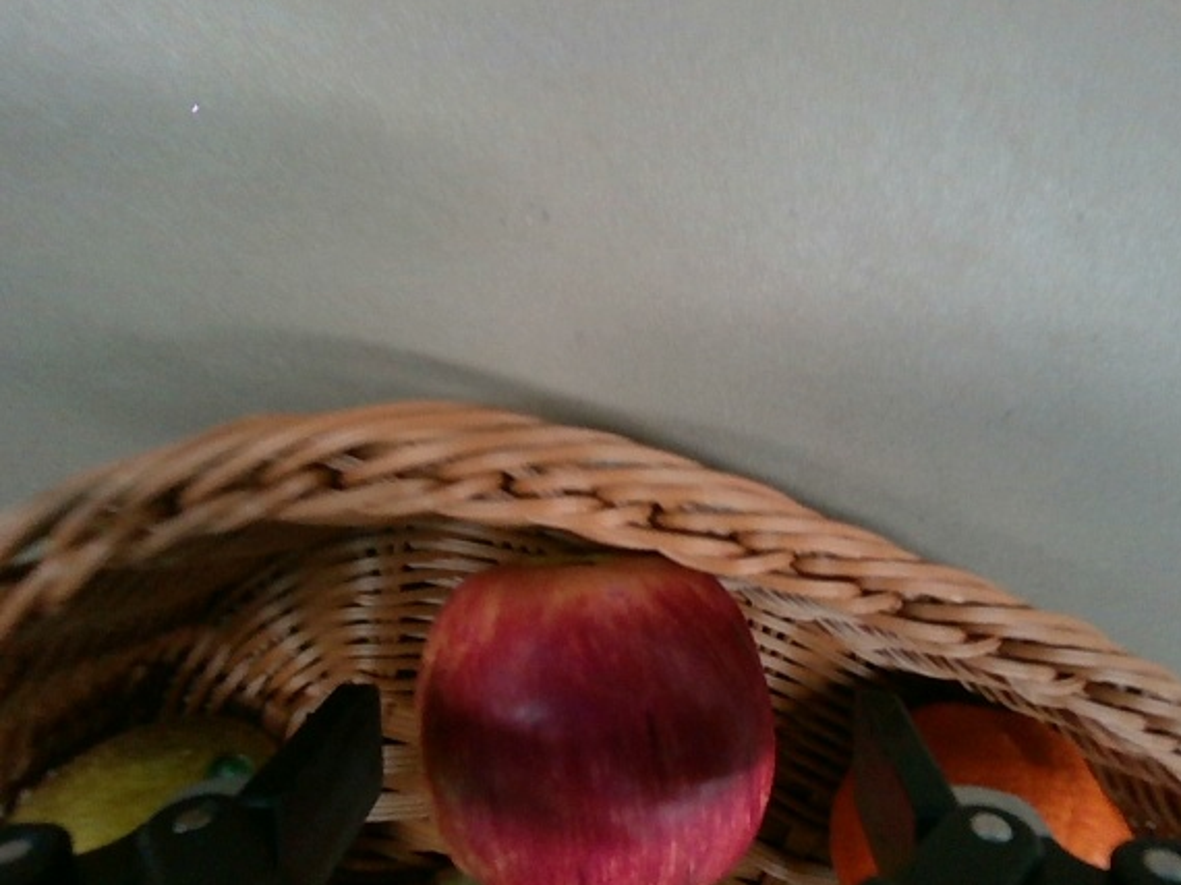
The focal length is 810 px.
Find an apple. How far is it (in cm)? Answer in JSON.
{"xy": [595, 714], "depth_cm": 13.4}
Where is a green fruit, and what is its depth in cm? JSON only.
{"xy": [131, 776], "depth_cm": 15.5}
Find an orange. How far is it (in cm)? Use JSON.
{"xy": [983, 747], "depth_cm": 18.5}
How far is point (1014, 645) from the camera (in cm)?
15.7
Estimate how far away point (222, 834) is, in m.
0.101
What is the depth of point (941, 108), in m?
0.186
